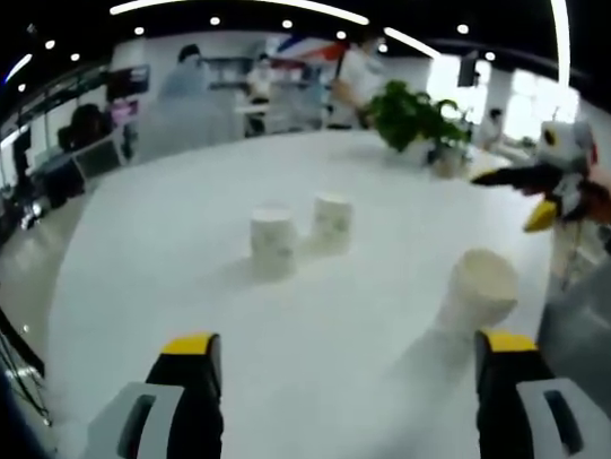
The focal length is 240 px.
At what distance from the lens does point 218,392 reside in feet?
0.26

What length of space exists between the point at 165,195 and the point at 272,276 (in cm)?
42.8

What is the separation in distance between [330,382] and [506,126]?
5386mm

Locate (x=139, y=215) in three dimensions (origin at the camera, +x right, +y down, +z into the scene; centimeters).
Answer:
(-39.1, -3.3, 46.2)

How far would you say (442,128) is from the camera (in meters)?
0.64

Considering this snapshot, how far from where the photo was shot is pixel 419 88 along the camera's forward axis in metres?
4.52

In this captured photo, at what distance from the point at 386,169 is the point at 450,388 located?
687 millimetres

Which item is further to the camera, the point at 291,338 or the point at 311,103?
the point at 311,103

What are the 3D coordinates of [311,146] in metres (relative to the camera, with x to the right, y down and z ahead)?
(0.017, -0.341, 0.953)

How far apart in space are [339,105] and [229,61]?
383.7 centimetres

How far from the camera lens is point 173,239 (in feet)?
1.27

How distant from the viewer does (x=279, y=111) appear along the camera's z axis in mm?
2486

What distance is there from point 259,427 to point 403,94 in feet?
2.91

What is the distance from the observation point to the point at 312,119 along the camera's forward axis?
2.51 metres

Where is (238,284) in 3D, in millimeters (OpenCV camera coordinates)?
(-90, 72, 306)

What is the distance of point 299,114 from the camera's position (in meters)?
2.49

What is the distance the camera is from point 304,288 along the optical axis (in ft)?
0.99

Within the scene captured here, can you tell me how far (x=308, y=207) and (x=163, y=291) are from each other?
1.040 feet

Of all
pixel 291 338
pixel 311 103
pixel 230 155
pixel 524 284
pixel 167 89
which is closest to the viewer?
pixel 291 338

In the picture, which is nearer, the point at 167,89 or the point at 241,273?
the point at 241,273

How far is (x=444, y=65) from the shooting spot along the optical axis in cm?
379.4

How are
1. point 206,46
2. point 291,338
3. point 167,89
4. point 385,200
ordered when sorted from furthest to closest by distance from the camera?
point 206,46 > point 167,89 > point 385,200 > point 291,338

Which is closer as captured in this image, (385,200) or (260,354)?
(260,354)
